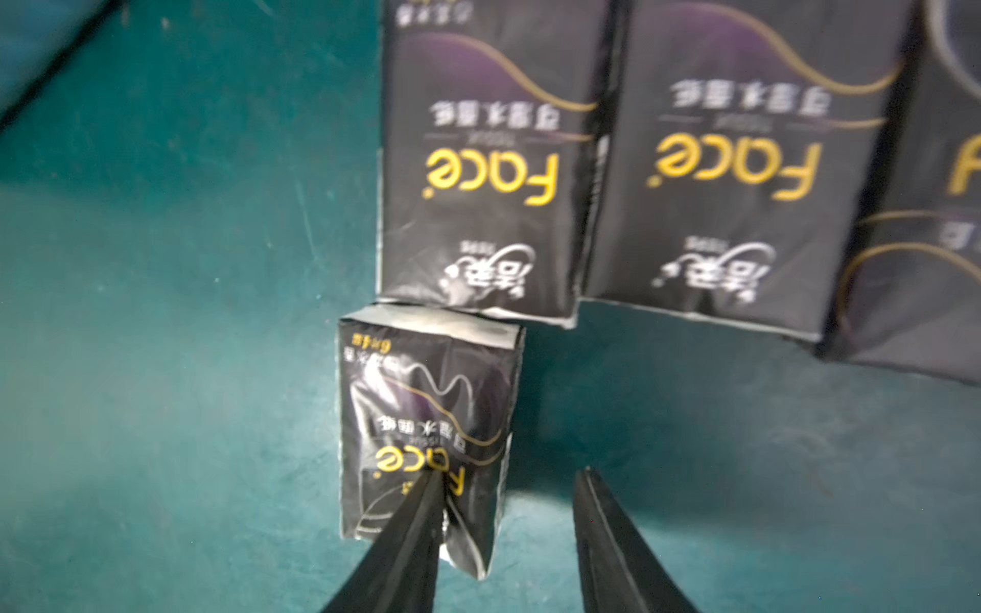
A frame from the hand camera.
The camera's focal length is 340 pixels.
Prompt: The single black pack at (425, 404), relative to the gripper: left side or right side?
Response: My answer: left.

